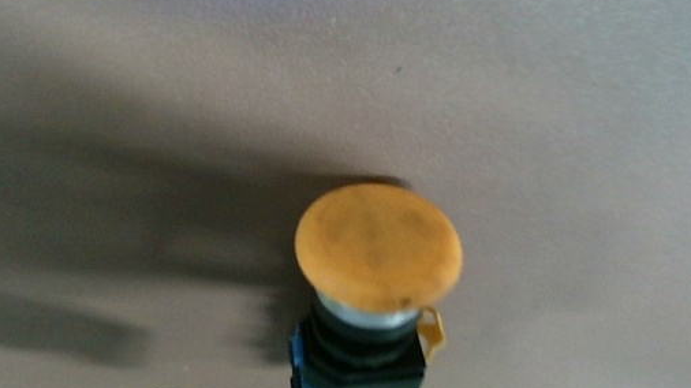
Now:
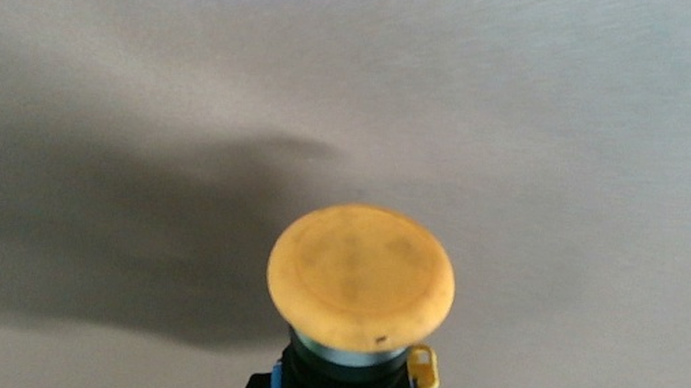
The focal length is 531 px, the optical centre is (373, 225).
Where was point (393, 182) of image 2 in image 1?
[446, 58]
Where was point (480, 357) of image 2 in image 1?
[531, 289]
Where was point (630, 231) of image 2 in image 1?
out of view
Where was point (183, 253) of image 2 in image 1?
[167, 157]
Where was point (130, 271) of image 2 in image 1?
[98, 182]
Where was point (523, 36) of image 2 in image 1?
out of view
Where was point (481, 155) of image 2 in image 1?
[564, 19]
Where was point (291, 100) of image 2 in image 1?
out of view
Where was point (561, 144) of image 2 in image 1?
[671, 5]
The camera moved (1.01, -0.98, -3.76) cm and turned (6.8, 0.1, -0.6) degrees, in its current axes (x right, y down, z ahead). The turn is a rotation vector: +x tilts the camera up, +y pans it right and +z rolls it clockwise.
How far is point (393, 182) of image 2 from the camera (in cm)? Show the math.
Same point in image 1: (446, 58)
Lens distortion: small
Corrected for the turn = (446, 58) rotated by (-6.8, -0.1, 0.6) degrees = (444, 126)
Disparity in y = 126 - 182 = -56 px
Pixels from centre = 126 - 225 = -99 px
Depth = (focal length * move down - pixels from centre * move ahead) / disparity = (531 * (-0.98) - (-99) * (-3.76)) / (-56) = (-520.38 - 372.24) / (-56) = -892.62 / (-56) = 15.9 cm
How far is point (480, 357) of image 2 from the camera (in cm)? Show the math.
Same point in image 1: (531, 289)
Lens distortion: small
Corrected for the turn = (531, 289) rotated by (-6.8, -0.1, 0.6) degrees = (532, 356)
Disparity in x = 532 - 480 = 52 px
Pixels from centre = 532 - 373 = 159 px
Depth = (focal length * move right - pixels from centre * move ahead) / disparity = (531 * 1.01 - 159 * (-3.76)) / 52 = (536.31 - (-597.84)) / 52 = 1134.15 / 52 = 21.8 cm
